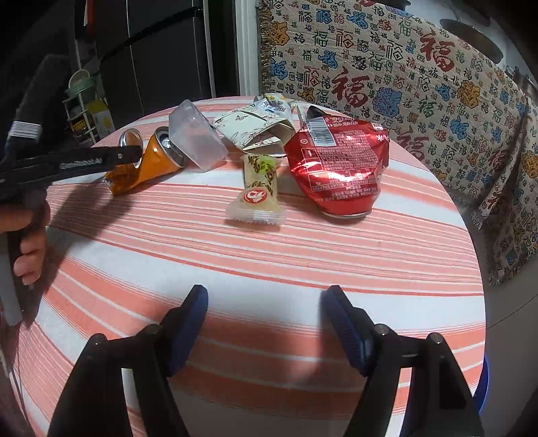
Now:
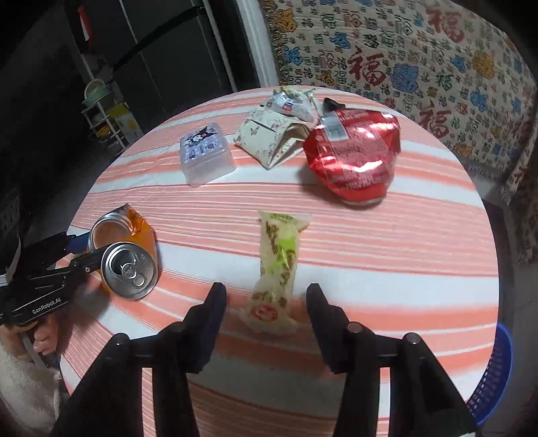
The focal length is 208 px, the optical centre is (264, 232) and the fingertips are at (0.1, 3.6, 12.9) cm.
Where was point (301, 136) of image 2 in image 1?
[285, 137]
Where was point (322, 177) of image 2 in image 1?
[304, 185]
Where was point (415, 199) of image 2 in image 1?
[400, 217]
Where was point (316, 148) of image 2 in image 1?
[300, 151]
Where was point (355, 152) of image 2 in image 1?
[343, 160]
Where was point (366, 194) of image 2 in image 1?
[352, 206]
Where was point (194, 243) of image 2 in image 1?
[151, 250]
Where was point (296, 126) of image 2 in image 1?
[282, 123]
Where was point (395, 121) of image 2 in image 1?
[385, 134]
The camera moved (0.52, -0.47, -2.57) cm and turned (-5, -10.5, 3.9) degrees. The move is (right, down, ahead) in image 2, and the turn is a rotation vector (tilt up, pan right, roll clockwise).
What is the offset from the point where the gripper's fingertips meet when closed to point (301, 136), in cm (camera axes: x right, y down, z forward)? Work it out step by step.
Same point in image 1: (285, 137)
Lens distortion: too large to triangulate
Estimated depth ≈ 20.9 cm
Right of the camera ≈ 4.1 cm
Down from the camera ≈ -10.5 cm
Offset = (right, down, depth) − fingertips = (4.1, -10.5, 20.9) − (0.1, 3.6, 12.9) = (4.0, -14.1, 8.0) cm
If I closed now, would that point be between the fingertips? no
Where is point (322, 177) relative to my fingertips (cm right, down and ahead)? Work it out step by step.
Same point in image 1: (304, 185)
Lens distortion: too large to triangulate
Estimated depth ≈ 15.7 cm
Right of the camera ≈ 4.6 cm
Down from the camera ≈ -4.3 cm
Offset = (right, down, depth) − fingertips = (4.6, -4.3, 15.7) − (0.1, 3.6, 12.9) = (4.5, -7.9, 2.8) cm
If I closed now, would that point be between the fingertips? no
